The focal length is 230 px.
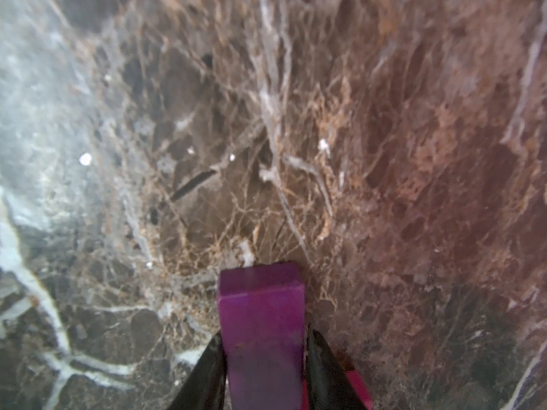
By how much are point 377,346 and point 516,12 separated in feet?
0.421

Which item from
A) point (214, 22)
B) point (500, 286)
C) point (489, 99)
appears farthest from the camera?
point (500, 286)

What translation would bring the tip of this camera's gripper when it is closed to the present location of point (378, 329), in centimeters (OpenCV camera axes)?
(5.2, 0.2, 1.6)

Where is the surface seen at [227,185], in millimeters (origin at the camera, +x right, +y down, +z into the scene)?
(-15, -6, 75)

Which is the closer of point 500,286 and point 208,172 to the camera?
point 208,172

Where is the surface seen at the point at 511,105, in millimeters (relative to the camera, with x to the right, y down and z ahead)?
(83, -33, 85)

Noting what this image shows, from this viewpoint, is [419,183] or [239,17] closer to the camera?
[239,17]

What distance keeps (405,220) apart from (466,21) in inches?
2.40

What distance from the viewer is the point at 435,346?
0.121m

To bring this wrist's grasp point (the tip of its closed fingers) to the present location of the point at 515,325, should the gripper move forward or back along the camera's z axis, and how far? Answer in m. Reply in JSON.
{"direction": "forward", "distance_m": 0.034}

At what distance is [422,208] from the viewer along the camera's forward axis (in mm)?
92

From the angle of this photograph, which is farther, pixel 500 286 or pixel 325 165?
pixel 500 286

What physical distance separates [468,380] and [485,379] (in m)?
0.012

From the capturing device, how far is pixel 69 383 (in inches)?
3.46

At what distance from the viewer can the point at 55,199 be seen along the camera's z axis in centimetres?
6.7

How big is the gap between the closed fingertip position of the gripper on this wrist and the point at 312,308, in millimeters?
23

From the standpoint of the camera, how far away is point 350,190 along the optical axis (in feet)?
0.274

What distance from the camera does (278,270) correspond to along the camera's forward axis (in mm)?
82

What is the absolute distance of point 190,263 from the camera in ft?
0.266

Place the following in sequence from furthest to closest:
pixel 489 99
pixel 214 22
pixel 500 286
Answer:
pixel 500 286
pixel 489 99
pixel 214 22

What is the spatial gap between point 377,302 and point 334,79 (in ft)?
0.286

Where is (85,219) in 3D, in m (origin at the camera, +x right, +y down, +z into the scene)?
(-0.059, 0.004, 0.070)

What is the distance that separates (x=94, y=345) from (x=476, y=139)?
15.9 cm

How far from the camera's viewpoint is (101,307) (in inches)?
3.16

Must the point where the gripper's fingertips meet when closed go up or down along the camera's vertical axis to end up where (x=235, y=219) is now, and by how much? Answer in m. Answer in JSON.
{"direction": "up", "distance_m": 0.048}

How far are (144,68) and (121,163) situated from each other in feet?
0.084

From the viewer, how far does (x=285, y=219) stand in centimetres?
8.3
